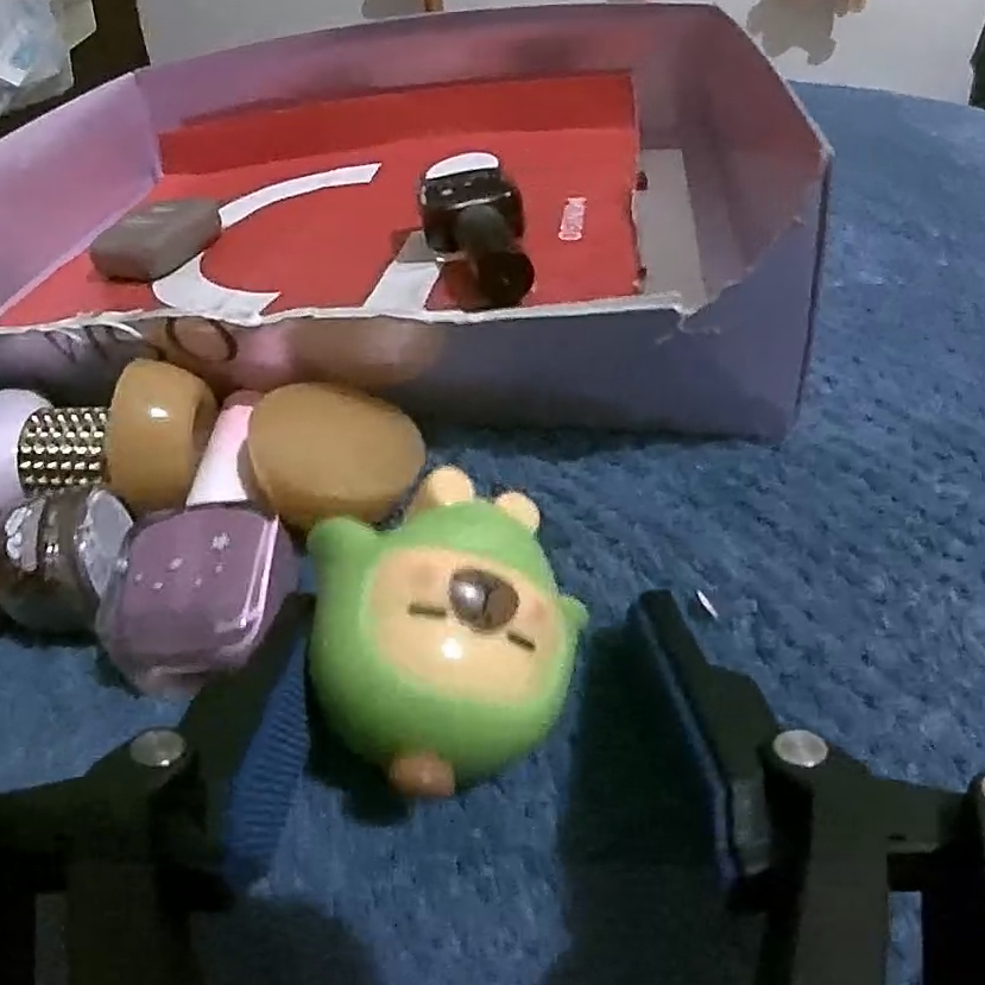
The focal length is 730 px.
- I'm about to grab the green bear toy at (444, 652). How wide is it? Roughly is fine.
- Roughly 4 cm
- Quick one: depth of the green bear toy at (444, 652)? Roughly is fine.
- Roughly 9 cm
